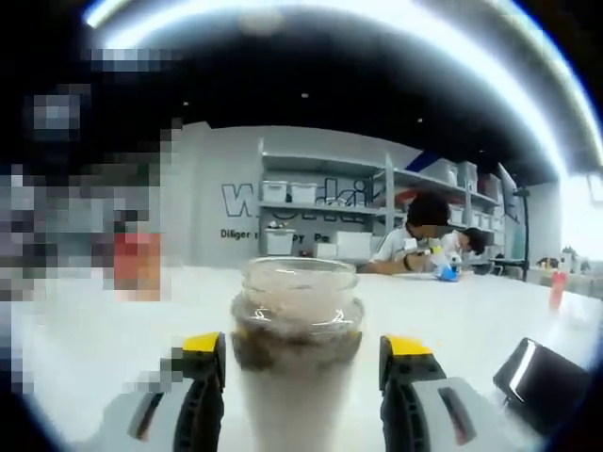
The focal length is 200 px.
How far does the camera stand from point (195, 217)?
2.530 metres

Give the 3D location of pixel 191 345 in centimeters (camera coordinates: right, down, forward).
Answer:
(-5.7, 5.2, 8.2)

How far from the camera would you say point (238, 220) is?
2.637 metres

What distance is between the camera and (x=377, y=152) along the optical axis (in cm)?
274.1

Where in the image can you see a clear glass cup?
[297, 339]

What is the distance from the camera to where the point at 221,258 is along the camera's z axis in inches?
104.22

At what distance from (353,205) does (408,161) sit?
1341 mm

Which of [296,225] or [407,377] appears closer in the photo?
[407,377]

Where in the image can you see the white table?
(85, 348)

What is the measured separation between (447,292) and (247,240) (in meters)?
2.451

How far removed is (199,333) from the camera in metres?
0.300

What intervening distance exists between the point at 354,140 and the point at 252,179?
165.4cm

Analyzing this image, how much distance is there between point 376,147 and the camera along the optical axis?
273.9 centimetres

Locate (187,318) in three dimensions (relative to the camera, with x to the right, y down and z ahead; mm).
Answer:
(-245, 158, 350)

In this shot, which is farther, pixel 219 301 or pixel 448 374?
pixel 219 301

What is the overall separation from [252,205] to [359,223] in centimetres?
149.9

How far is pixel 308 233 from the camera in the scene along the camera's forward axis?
2682 mm

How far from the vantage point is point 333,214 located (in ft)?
8.833

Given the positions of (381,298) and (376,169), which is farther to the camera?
(376,169)
